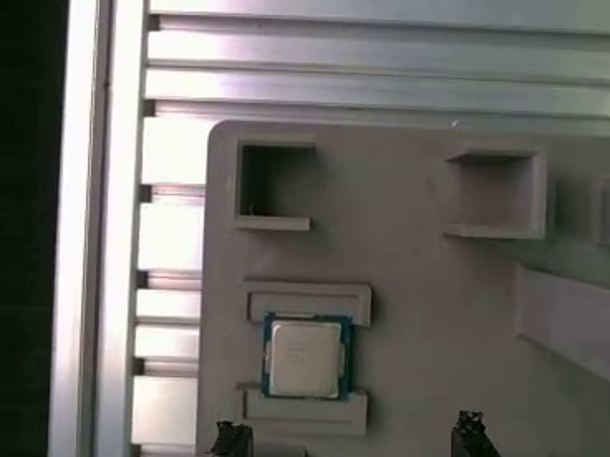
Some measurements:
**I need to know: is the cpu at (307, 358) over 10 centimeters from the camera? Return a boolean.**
True

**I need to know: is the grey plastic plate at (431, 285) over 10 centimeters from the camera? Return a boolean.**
True

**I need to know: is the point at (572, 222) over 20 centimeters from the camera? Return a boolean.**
True

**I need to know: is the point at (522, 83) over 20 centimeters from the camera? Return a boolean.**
True

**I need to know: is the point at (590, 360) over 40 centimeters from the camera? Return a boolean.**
False

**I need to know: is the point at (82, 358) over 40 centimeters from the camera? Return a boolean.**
False

